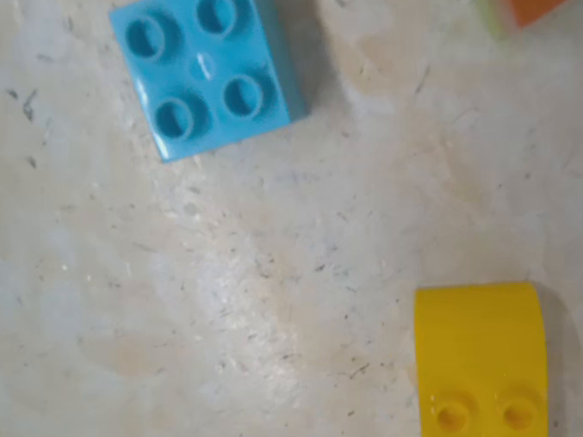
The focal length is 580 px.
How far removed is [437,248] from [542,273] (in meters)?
0.028

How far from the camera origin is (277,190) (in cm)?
15.2

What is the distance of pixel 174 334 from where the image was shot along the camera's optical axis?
0.169 metres

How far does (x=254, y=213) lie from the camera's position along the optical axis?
0.155 m

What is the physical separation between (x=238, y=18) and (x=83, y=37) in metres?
0.050

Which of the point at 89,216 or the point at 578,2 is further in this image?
the point at 89,216

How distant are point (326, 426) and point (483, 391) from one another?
51 mm

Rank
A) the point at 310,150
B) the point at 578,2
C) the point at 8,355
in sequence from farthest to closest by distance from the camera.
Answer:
the point at 8,355
the point at 310,150
the point at 578,2

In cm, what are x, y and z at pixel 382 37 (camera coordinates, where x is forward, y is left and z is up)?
(13.6, -2.2, 4.0)

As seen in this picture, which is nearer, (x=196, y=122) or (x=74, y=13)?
(x=196, y=122)

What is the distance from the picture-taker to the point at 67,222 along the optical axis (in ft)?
0.549

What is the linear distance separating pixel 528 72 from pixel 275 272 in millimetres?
80

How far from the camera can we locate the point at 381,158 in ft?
0.470

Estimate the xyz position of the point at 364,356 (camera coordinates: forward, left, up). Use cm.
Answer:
(15.7, -2.1, -3.6)

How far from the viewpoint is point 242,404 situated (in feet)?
0.556

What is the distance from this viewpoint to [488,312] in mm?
133

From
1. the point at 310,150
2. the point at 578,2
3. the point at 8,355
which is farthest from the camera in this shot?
the point at 8,355

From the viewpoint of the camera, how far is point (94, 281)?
0.170m

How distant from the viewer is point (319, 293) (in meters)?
0.156

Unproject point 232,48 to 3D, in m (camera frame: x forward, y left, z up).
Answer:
(0.126, 0.011, 0.033)

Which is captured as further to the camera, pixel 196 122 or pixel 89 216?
pixel 89 216

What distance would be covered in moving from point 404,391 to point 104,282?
3.43 inches

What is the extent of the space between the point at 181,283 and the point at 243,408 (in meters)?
0.038
